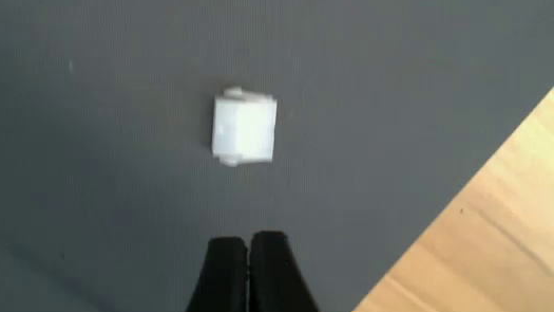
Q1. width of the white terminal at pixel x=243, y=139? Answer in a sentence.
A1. Edge to edge, the white terminal at pixel x=243, y=139 spans 2.4cm.

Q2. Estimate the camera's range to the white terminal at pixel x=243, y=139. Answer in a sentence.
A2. Looking through the camera, the white terminal at pixel x=243, y=139 is about 25.3cm away.

